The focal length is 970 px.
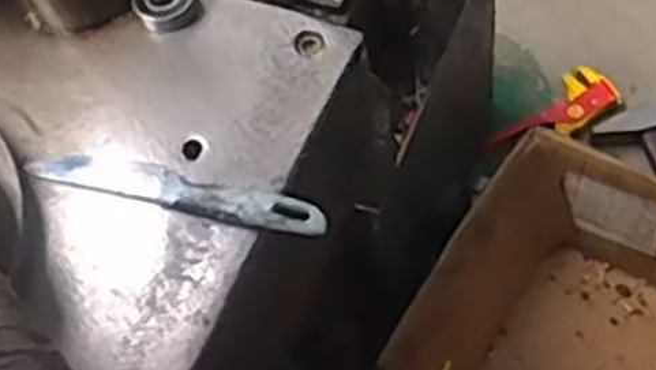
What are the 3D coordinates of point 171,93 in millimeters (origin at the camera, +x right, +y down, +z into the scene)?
(-96, -56, 620)

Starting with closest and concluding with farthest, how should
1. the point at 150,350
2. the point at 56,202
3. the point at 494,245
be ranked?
the point at 150,350 → the point at 56,202 → the point at 494,245

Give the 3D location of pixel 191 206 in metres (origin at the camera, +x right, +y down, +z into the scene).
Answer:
(-0.077, 0.013, 0.561)

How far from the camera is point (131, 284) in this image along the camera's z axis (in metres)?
0.549

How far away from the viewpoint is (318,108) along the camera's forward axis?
0.601 m

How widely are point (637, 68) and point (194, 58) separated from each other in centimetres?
68.8

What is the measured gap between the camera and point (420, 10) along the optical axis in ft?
2.643

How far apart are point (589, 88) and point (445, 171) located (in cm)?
27.2

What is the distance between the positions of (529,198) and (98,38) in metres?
0.460

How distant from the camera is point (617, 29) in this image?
1180 millimetres

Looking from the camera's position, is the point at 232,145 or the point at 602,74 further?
the point at 602,74

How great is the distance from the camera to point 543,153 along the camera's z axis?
91.9 centimetres

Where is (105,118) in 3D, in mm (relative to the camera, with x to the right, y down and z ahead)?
(-134, -40, 613)

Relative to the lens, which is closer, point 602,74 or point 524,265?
point 524,265

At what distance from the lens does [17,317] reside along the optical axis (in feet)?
1.295

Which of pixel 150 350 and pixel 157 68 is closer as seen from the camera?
pixel 150 350

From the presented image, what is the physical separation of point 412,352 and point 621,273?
11.38 inches

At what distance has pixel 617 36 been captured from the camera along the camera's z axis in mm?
1174

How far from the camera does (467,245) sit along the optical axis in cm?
88.7

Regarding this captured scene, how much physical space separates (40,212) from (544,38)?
2.501 feet

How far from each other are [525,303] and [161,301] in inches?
20.99

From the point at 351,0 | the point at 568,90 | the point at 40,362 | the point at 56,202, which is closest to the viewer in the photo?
the point at 40,362

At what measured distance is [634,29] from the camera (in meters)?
1.185
